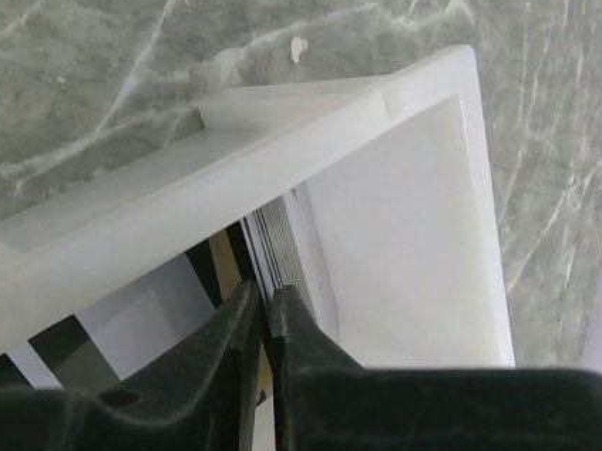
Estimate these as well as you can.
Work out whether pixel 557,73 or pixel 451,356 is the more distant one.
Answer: Pixel 557,73 sits farther back.
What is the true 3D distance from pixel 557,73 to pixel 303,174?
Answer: They're about 292 millimeters apart.
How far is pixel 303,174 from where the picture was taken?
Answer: It's roughly 111 millimeters from the lens.
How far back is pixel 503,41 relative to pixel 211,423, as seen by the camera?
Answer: Approximately 235 millimeters.
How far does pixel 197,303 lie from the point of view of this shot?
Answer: 188 millimeters, roughly.
